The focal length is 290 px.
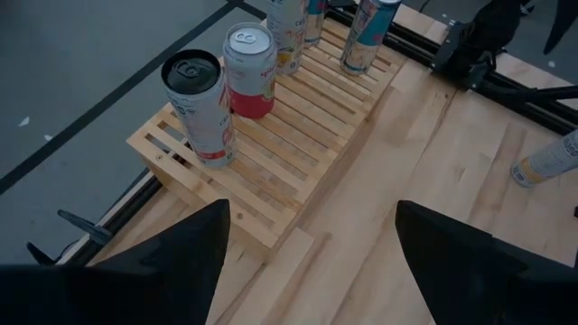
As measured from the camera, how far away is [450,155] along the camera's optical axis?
637 mm

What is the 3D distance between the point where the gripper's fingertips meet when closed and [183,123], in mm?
242

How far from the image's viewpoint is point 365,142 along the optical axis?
0.64 meters

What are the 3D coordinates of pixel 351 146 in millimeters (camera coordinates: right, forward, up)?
(130, 626, 40)

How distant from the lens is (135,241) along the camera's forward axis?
0.51 m

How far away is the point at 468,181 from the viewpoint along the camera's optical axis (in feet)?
2.01

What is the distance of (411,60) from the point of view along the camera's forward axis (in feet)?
2.48

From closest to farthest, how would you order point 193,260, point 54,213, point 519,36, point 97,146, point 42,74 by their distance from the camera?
point 193,260 < point 54,213 < point 97,146 < point 42,74 < point 519,36

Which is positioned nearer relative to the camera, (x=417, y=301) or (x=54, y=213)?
(x=417, y=301)

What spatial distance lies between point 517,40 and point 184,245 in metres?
2.81

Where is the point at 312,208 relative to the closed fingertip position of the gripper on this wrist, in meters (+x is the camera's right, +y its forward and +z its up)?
(0.032, 0.450, -0.062)

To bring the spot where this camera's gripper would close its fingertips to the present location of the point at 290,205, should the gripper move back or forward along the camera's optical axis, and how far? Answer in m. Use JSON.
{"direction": "forward", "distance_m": 0.273}

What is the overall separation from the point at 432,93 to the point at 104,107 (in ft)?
5.38

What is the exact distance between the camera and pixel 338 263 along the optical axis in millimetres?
518

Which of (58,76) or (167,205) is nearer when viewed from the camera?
(167,205)

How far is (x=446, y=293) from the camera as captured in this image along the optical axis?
0.08 meters

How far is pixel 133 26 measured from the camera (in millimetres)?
1898

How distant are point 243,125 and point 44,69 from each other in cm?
191.7

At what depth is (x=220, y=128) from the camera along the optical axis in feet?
1.06

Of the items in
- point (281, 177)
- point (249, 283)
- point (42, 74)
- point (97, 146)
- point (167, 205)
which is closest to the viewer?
point (281, 177)

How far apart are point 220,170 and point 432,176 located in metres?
0.45

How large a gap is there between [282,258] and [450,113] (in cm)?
51.8

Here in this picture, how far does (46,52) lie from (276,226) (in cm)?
213.5

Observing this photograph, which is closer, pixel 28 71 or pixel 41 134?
pixel 41 134

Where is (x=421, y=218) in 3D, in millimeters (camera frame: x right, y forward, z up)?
(40, 90, -16)

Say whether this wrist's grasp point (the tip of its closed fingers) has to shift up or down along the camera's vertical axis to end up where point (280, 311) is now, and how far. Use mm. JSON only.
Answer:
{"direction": "down", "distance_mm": 220}

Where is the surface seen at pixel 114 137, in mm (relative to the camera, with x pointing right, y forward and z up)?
(-922, 1516, 145)
